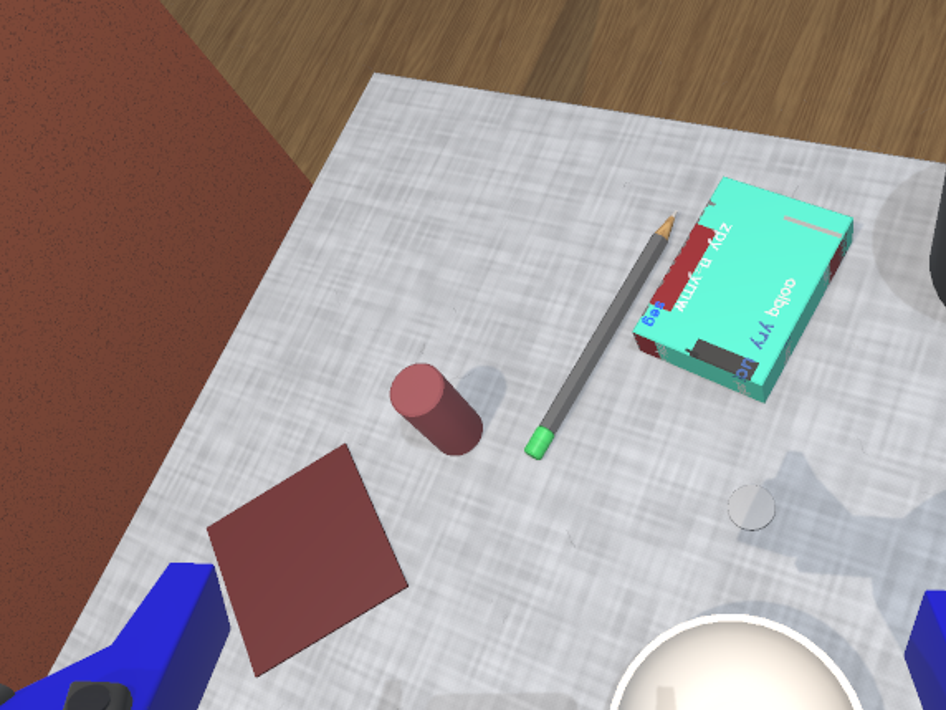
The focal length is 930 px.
Question: how far the tile seen at 305,560 from gripper fingers
Answer: About 35.9 cm.

Question: Which way should the end effector shift to line up with the cylinder, left or right?
Answer: Left.

Question: What's the distance from the claw tips to the box seen at 745,287?
Answer: About 32.7 cm.

